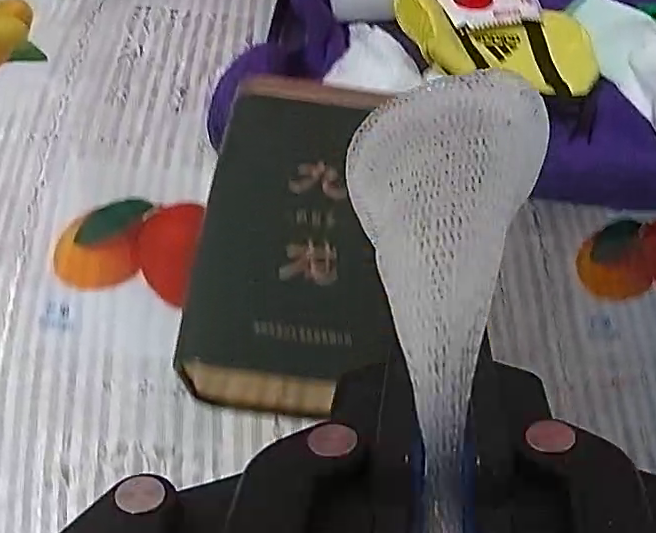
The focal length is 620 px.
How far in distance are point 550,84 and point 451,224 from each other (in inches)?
9.11

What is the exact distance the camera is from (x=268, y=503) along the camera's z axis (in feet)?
0.24

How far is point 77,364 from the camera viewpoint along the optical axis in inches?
9.66

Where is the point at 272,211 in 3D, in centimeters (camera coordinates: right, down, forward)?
(-1.9, -1.9, 21.2)

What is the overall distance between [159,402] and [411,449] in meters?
0.18

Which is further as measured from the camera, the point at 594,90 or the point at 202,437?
the point at 594,90

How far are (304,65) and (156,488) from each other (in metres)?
0.26

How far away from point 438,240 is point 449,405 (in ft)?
0.08

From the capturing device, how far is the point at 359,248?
0.682 ft

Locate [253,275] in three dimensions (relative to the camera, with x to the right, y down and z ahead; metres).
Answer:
(-0.024, 0.003, 0.201)

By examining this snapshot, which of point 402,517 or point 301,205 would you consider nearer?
point 402,517

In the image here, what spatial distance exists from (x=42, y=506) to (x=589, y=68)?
338 mm

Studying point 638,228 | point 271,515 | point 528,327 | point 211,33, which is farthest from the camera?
point 211,33

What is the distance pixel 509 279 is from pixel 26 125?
0.26 metres

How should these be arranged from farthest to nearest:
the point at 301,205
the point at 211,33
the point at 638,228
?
the point at 211,33, the point at 638,228, the point at 301,205

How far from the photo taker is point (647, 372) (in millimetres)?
260

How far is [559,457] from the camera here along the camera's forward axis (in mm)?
75

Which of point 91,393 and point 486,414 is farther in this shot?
point 91,393

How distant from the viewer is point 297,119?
23.0cm

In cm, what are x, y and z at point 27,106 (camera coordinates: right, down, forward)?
(-16.7, -7.8, 29.9)

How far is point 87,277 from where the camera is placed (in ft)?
0.86

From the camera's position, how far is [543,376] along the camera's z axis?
0.26 meters

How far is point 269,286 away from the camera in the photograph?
200mm
